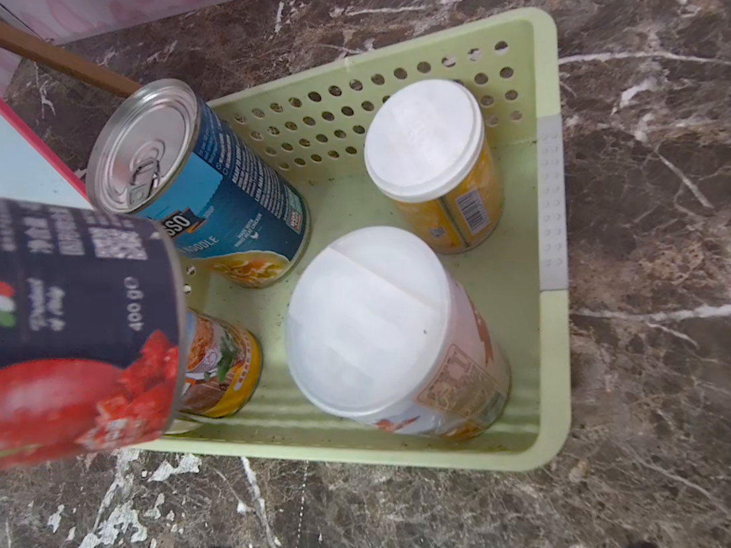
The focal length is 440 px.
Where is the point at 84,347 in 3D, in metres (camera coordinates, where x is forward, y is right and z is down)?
(0.128, -0.073, 0.019)

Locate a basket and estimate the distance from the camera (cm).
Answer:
[549,369], 15.7 cm

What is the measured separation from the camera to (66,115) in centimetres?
61.5

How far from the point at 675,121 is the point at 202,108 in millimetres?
281

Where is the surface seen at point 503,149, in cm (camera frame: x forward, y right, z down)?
(30.1, 9.6, -7.8)

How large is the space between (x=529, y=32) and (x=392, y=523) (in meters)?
0.260

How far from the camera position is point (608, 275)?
0.784 ft

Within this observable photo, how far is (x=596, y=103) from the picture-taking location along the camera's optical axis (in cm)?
28.3

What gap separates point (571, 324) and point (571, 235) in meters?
0.052

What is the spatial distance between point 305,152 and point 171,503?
0.840 ft

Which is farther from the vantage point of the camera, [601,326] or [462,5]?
[462,5]

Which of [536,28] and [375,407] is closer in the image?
[375,407]

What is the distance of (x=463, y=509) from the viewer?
23.0 centimetres

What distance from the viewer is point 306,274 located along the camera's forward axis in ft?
0.575

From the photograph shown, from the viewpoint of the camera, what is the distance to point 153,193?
26.7 centimetres

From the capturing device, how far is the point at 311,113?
31.3 centimetres

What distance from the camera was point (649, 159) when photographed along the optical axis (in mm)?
253

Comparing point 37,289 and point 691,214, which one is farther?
point 691,214
